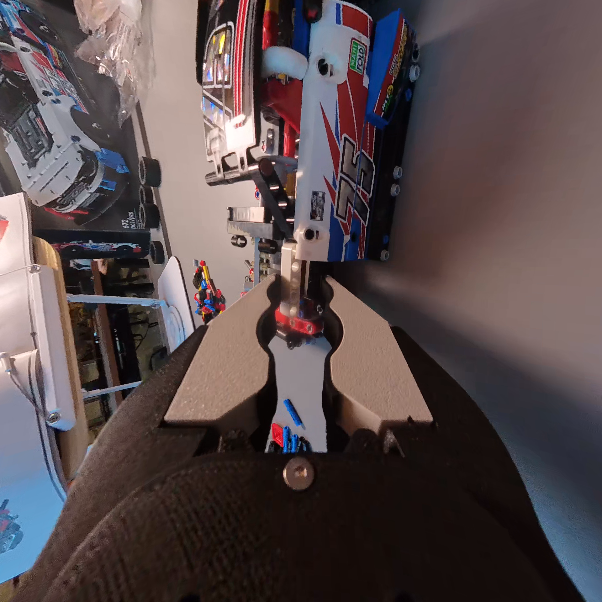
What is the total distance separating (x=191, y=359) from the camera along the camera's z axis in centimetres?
8.0

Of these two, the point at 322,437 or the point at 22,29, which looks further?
the point at 22,29

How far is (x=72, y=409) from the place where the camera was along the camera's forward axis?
0.968 ft

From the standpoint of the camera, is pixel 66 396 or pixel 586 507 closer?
pixel 586 507

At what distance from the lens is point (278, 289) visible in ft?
0.409

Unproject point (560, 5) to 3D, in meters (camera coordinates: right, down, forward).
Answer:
(0.084, -0.096, 0.082)

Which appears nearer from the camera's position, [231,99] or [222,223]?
[231,99]

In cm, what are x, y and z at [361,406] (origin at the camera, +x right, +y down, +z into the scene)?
(1.6, 2.8, 6.7)

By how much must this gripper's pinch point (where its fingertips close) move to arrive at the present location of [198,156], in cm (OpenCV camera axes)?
(-12.1, -15.6, 14.6)

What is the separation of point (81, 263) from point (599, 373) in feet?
6.869

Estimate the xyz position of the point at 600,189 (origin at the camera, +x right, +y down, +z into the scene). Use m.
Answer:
(0.096, -0.036, 0.081)

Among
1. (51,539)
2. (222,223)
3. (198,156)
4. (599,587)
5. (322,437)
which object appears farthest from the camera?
(198,156)

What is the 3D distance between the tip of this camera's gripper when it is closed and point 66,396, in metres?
0.331

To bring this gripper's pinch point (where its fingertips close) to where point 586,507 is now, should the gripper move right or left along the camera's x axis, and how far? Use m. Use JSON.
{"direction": "right", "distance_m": 0.104}

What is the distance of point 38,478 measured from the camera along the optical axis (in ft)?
0.869

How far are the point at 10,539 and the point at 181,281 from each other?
0.328 metres

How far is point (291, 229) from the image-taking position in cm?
11.8

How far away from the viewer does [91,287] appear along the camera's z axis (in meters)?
1.510

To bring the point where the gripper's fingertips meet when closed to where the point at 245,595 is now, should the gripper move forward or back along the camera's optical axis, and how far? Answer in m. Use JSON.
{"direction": "back", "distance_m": 0.116}

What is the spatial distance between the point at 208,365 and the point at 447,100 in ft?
0.470

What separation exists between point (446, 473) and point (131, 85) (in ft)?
1.907

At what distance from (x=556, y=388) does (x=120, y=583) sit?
0.135 metres

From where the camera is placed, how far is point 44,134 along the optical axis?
16.30 inches

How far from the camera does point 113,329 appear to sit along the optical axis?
1508mm

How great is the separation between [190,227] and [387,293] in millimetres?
303

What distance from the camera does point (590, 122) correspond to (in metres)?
0.080

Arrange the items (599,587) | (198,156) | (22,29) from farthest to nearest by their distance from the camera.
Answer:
(22,29), (198,156), (599,587)
